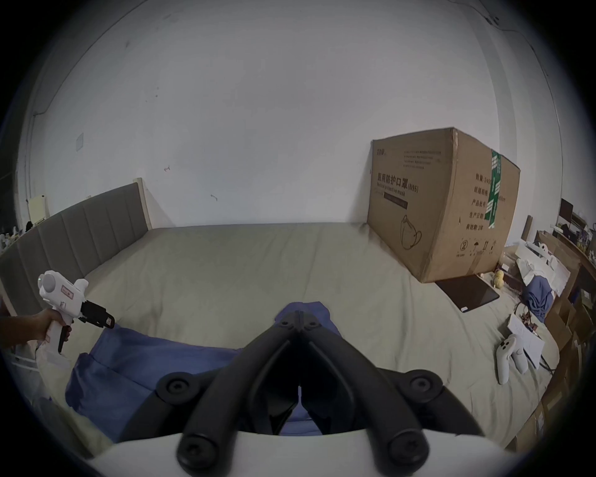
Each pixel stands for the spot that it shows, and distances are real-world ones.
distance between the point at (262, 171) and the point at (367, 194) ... 62 centimeters
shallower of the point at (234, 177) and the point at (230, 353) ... the point at (230, 353)
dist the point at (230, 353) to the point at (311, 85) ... 116 centimeters
